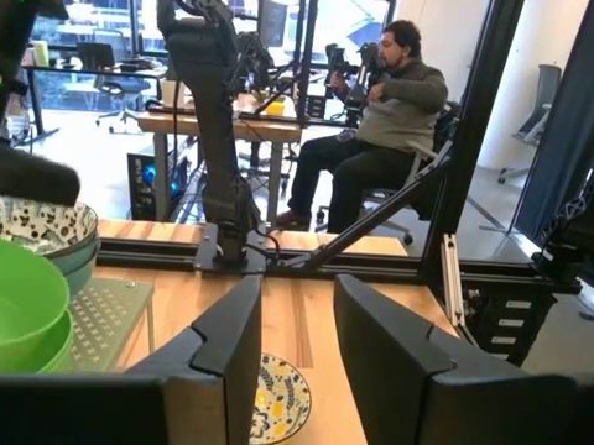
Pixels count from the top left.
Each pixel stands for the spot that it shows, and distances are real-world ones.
Operator: Please give distance of the spot at x=125, y=94 from the spot at x=245, y=397.
Robot: 4.5 m
Operator: Please give distance of the spot at x=571, y=172 from the spot at x=185, y=245.
Robot: 2.7 m
Operator: Please give distance of the spot at x=69, y=205 from the spot at x=149, y=184.
Robot: 2.3 m
Operator: So is the spot at x=245, y=397 further from the camera than 0.061 m, would you say?
Robot: Yes
Operator: If you measured from the camera, how much farther would the spot at x=418, y=122 be than the spot at x=69, y=205?
Robot: 1.9 m
Operator: Which lies at the greater depth: the spot at x=571, y=172 or the spot at x=125, y=94?
Robot: The spot at x=125, y=94
